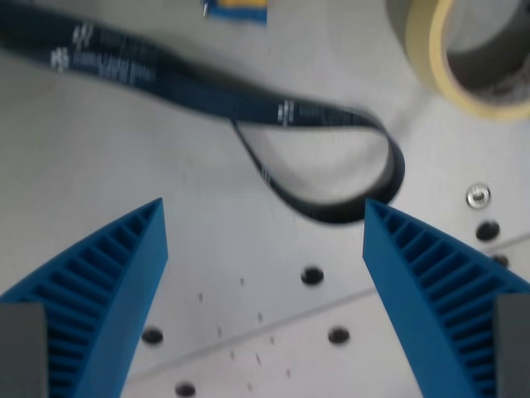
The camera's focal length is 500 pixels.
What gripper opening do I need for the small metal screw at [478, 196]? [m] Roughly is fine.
0.02 m

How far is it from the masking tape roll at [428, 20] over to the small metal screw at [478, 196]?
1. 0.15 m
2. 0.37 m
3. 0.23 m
1

